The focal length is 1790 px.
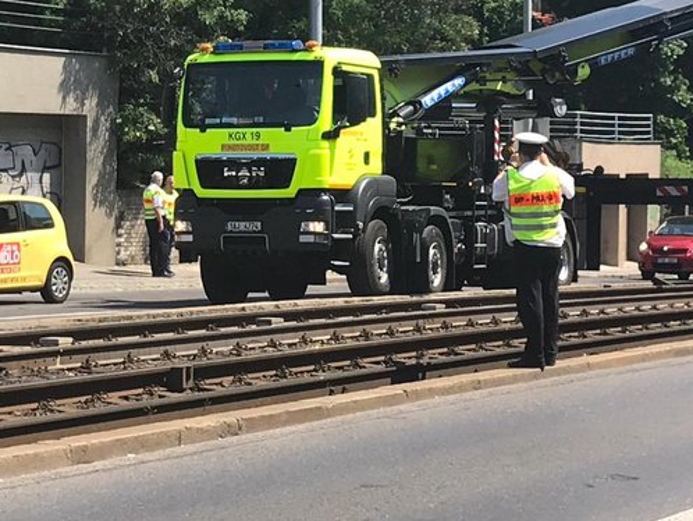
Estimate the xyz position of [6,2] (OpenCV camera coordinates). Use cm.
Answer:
(-643, -489, 3405)

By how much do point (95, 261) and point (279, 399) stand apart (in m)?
24.0

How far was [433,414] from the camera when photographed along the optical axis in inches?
479

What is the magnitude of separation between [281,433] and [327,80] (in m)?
11.2

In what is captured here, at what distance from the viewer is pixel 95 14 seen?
1397 inches

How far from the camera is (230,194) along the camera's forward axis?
22.1 metres

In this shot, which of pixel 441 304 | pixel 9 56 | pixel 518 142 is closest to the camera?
pixel 518 142

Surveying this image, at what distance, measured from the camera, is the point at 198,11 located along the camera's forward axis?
36256 mm

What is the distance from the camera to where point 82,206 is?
116 feet

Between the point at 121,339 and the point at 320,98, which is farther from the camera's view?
the point at 320,98

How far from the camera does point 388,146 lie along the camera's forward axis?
2334 centimetres

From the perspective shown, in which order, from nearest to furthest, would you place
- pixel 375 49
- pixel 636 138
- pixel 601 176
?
pixel 601 176 < pixel 375 49 < pixel 636 138

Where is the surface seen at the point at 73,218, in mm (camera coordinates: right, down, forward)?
(-5382, -841, 35527)

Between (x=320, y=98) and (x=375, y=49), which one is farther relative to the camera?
(x=375, y=49)

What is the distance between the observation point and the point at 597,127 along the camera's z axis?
51.9 meters

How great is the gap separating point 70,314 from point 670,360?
310 inches

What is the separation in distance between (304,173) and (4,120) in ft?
45.6

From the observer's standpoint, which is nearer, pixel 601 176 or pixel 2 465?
pixel 2 465

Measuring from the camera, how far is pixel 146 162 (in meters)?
36.5

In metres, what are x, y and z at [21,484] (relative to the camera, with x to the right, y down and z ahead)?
(-1.65, 1.13, 9.20)

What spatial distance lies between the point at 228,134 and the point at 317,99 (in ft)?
4.02

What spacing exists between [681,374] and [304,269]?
339 inches

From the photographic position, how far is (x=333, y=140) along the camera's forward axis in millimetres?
21753
